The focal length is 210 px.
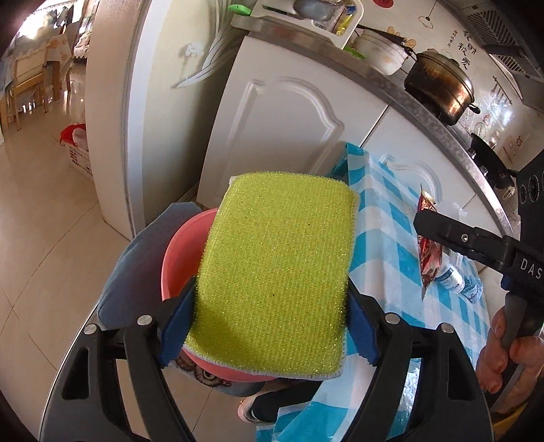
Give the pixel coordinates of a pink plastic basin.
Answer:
(180, 258)

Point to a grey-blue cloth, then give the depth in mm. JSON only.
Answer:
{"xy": [136, 272], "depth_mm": 212}

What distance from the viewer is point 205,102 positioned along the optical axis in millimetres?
579

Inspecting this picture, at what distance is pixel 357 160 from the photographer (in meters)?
0.46

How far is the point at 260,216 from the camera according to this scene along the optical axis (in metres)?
0.12

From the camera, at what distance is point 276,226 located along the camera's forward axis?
0.11 m

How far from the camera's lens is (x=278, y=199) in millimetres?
122

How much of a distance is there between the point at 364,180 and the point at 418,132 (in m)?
0.24

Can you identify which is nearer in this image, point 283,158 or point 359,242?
point 359,242

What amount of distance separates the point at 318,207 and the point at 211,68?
600 millimetres

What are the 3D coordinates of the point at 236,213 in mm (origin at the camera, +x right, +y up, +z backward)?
(-20, 4, -117)

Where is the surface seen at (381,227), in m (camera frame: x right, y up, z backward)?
(0.155, -0.008, -0.268)

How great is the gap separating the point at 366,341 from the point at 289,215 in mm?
75

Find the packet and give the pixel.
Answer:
(430, 245)

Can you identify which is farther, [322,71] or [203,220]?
[322,71]

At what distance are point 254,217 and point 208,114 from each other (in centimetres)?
68.1

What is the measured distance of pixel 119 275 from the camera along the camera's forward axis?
0.643 feet

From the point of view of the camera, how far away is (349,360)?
157 mm

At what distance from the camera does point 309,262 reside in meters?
0.10

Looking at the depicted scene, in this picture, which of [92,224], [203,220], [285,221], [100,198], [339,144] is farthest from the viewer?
[92,224]

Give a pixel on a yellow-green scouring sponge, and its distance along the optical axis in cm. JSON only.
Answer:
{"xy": [279, 265], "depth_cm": 10.0}
